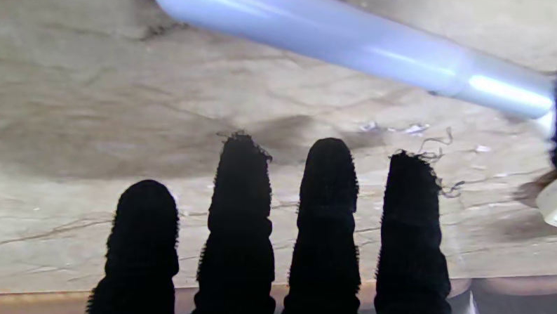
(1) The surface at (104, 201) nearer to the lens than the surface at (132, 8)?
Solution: No.
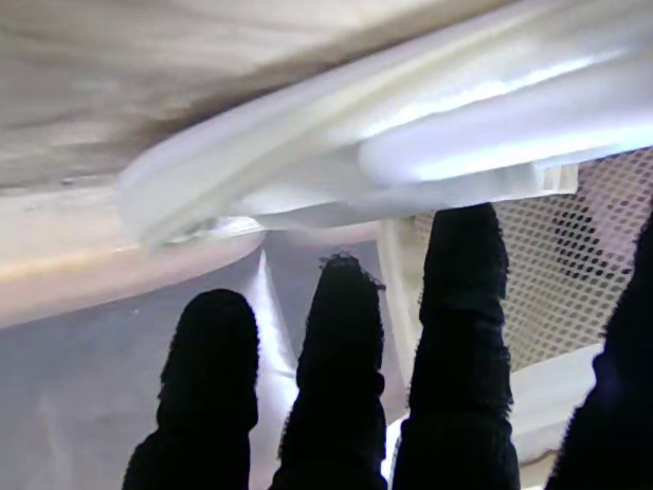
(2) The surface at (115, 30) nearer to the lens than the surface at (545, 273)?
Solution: Yes.
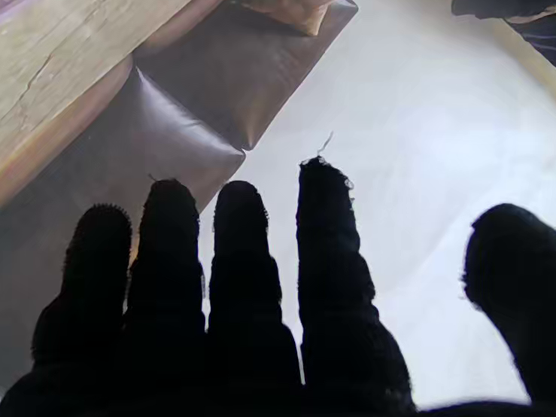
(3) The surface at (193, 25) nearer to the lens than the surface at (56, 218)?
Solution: No.
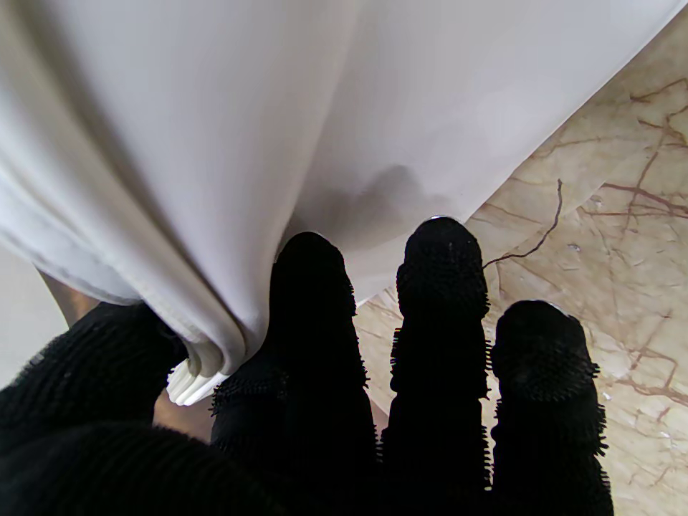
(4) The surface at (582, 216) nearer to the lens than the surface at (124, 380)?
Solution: No.
